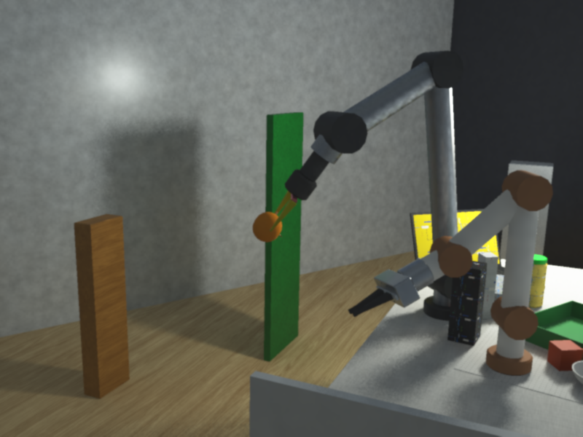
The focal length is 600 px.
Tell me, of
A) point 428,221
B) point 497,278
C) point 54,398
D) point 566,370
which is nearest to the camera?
point 566,370

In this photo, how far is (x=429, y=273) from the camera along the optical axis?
138.9 centimetres

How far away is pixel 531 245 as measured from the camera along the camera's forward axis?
133.7cm

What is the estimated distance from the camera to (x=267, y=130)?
2.783 meters

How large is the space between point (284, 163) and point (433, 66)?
1.470 meters

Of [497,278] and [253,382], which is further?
[497,278]

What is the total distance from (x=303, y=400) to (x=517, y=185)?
0.696m

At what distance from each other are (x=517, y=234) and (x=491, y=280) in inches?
15.51

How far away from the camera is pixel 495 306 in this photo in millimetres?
1424

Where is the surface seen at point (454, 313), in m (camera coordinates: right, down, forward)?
(0.424, 0.247, 1.549)

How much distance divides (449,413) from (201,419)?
1.527 metres

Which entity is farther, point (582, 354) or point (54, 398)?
point (54, 398)

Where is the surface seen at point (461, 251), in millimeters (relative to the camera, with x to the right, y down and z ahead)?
(396, 77, 1387)

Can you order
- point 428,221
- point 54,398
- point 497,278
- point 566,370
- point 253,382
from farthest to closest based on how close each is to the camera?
1. point 54,398
2. point 428,221
3. point 497,278
4. point 566,370
5. point 253,382

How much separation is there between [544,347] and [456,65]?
0.763 metres

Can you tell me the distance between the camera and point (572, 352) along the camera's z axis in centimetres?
140.5

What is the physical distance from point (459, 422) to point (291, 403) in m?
0.260

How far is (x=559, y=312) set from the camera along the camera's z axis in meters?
1.710

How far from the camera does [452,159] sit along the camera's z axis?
5.301ft

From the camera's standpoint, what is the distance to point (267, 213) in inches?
58.81

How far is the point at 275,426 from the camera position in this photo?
0.969 m

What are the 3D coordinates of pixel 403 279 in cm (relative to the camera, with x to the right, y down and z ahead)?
(25.3, 13.8, 134.9)

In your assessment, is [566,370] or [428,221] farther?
[428,221]
